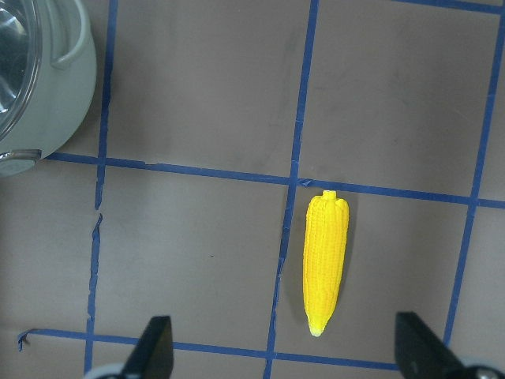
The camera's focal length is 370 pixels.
How big is the gap between the gripper tips and the corn at (328, 211)? Use a full sentence.
Answer: The gap from the gripper tips to the corn at (328, 211) is around 27.8 cm.
How should the TCP move vertically in its camera image, up or down, to point straight at the lid at (20, 31)? Use a full sentence.
Answer: As shown by the wrist cam, the gripper reaches the lid at (20, 31) in aim by moving up.
What's the horizontal offset of the lid at (20, 31) from the tool tip in this view? Use a full sentence.
Answer: To be in line with the lid at (20, 31), the fingertips should slide 27.0 cm left.
If I'm looking through this camera, how far away is the lid at (20, 31)? Use a full sentence.
Answer: Looking through the camera, the lid at (20, 31) is about 39.8 cm away.
